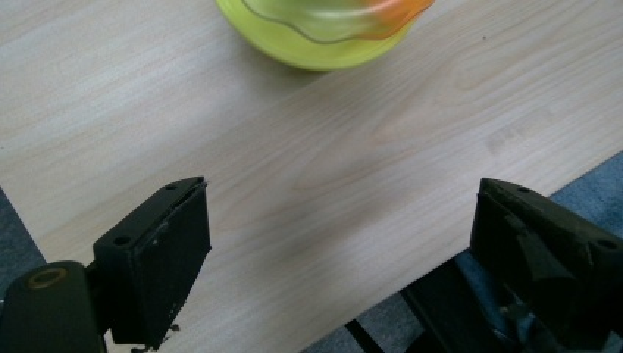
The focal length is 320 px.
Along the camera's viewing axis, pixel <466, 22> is 16 centimetres out.
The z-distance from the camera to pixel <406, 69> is 16 centimetres.
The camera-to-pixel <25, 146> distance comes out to 14 centimetres.
